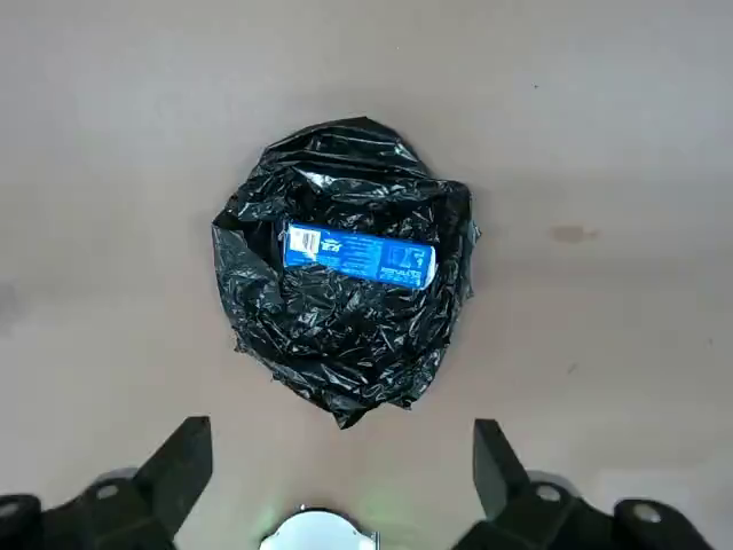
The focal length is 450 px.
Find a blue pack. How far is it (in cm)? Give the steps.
Pixel: (359, 253)
Edges: (284, 241), (436, 269)
Span in pixels = sqrt((436 - 284)**2 + (269 - 241)**2) = 155 px
True span ~ 18.6 cm
Depth = focal length * true span / span in pixels = 450 * 18.6 / 155 = 54.0 cm
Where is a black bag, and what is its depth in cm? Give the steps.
Pixel: (344, 344)
Edges: (241, 184), (449, 341)
Span in pixels = sqrt((449 - 241)**2 + (341 - 184)**2) = 261 px
True span ~ 33.0 cm
Depth = focal length * true span / span in pixels = 450 * 33.0 / 261 = 56.9 cm
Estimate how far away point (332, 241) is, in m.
0.525
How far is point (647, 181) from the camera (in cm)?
57.4
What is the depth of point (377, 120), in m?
0.544
